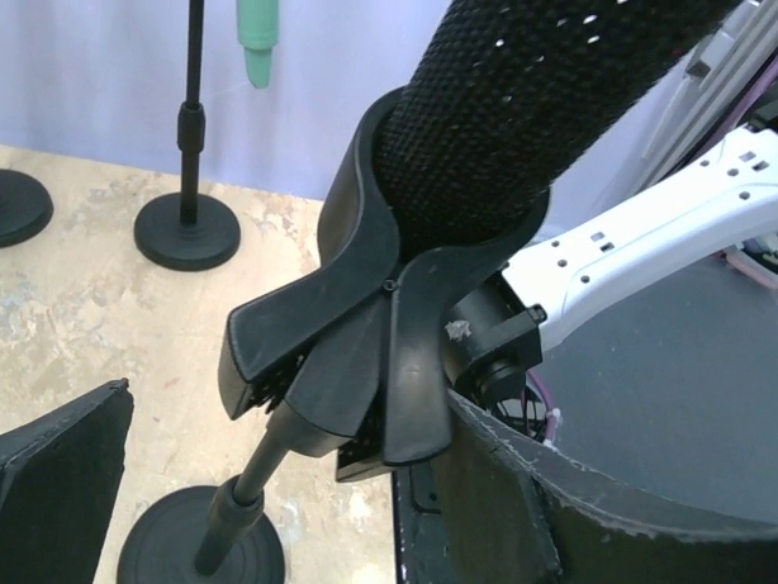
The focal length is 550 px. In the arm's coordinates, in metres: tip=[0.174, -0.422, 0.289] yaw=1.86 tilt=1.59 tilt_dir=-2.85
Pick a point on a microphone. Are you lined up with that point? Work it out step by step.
Microphone: at (536, 69)
Spot straight below the gripper: (279, 398)
Offset right in the picture: about 0.034 m
Offset up in the picture: about 0.011 m
Picture right, in the arm's axes = (cos(yaw), sin(yaw)) = (cos(1.86), sin(1.86)) = (-0.285, 0.958)
Picture up, in the arm's axes = (-sin(yaw), cos(yaw)) = (-0.958, -0.285)
Move = offset right * picture right + offset up * picture up = 0.034 * (-0.285, 0.958) + 0.011 * (-0.958, -0.285) = (-0.020, 0.029) m
Goal = tip + move = (0.174, -0.422) + (-0.020, 0.029) = (0.154, -0.393) m
Distance to move = sqrt((-0.020)^2 + 0.029^2) = 0.035 m
Lined up (within 0.02 m)? 0.035 >= 0.02, so no
